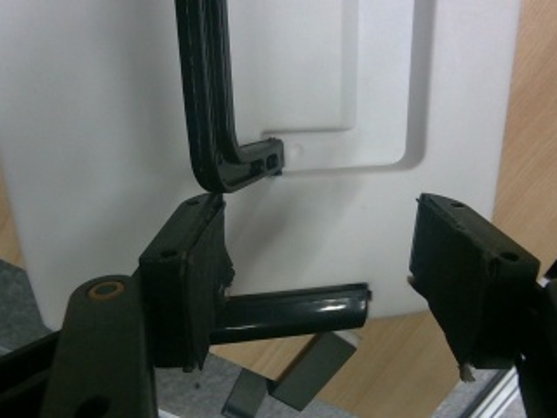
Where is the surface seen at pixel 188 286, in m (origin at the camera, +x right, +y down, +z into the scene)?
(-0.017, 0.015, 0.071)

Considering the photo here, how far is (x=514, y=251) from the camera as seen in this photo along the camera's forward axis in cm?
7.2

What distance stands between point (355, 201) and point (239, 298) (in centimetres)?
5.7

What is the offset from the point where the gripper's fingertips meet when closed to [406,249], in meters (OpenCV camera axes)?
(0.038, 0.008, 0.032)

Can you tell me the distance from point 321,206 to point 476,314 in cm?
7.2

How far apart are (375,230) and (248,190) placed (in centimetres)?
5.0

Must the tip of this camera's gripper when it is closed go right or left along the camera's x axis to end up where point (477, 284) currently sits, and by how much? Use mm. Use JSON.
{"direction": "right", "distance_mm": 28}

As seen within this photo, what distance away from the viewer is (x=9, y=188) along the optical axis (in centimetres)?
12.5

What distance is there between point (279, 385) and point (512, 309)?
131 mm

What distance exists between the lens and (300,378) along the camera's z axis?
178 millimetres

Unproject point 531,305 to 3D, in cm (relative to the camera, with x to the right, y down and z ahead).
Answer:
(4.9, 1.9, 7.2)

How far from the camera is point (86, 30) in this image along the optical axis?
116mm

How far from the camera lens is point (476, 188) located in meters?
0.14

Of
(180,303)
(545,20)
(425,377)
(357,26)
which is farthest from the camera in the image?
(425,377)

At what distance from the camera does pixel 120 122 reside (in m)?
0.12

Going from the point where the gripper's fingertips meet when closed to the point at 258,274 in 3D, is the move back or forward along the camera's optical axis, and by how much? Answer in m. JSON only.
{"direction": "forward", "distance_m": 0.029}

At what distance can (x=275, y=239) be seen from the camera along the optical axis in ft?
0.46

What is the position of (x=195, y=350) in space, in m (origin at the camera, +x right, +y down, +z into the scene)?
(-0.016, 0.028, 0.075)

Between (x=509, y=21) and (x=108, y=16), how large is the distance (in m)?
0.13

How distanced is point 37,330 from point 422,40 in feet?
2.88

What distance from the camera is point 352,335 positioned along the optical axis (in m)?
0.18

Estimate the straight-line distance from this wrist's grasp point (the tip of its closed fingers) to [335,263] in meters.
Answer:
0.04

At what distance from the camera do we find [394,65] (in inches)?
5.17

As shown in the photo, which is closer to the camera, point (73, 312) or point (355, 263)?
point (73, 312)

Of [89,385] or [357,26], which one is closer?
[89,385]

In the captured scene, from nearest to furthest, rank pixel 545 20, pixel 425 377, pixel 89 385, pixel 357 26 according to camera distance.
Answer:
pixel 89 385
pixel 357 26
pixel 545 20
pixel 425 377

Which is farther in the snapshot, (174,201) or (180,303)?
(174,201)
